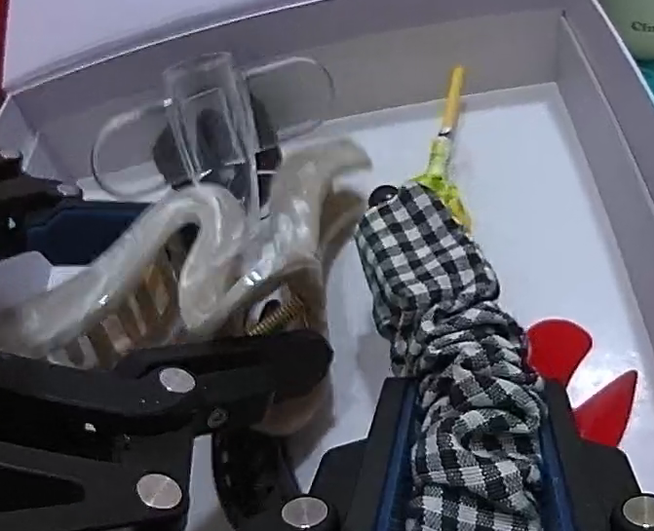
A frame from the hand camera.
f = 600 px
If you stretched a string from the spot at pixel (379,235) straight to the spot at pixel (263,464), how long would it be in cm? About 6.6 centimeters
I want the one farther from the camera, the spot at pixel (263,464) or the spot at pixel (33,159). The spot at pixel (33,159)
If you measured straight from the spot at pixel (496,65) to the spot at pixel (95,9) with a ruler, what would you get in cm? About 15.4 centimeters
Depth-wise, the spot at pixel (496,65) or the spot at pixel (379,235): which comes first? The spot at pixel (379,235)
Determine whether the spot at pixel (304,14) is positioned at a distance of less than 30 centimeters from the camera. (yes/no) Yes
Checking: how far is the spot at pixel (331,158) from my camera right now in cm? About 17.4 centimeters
